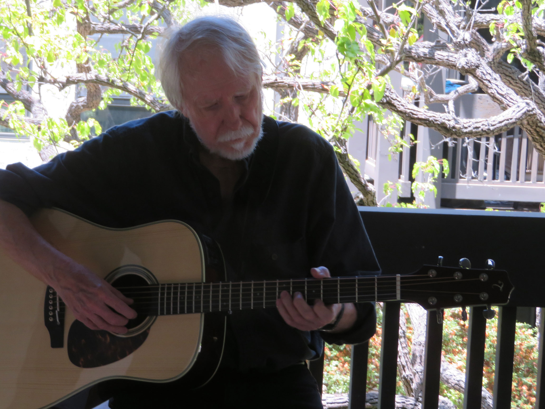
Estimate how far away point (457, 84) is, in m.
5.684
